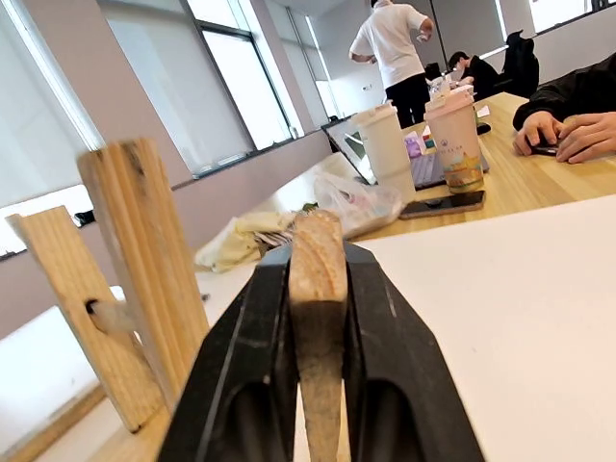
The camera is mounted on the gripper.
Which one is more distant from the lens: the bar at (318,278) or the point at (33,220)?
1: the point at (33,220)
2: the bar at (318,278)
1
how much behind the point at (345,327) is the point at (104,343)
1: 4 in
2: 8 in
2
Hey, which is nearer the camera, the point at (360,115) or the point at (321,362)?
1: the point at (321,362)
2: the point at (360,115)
1
